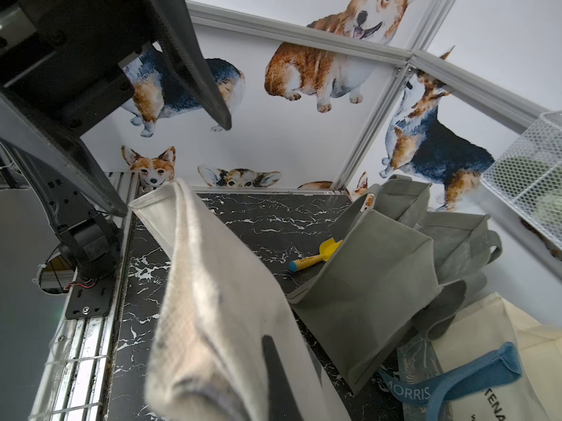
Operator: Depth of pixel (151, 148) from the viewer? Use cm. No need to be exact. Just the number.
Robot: 63
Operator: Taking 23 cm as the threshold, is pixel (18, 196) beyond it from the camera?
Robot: yes
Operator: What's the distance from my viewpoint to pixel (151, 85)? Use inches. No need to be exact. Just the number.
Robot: 21
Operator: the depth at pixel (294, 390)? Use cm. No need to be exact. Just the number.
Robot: 11
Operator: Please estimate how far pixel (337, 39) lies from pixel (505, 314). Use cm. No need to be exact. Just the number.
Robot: 58
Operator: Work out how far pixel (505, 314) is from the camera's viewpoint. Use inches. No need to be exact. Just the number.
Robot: 14
